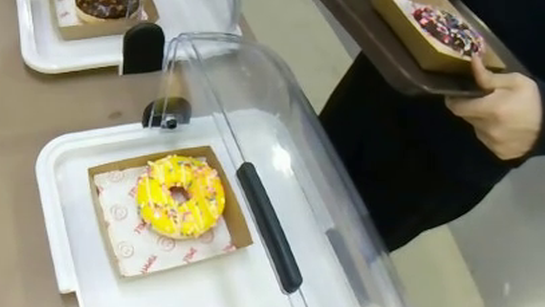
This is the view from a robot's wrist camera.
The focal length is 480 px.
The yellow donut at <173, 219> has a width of 3.6in.
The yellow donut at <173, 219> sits 19.3in from the camera.
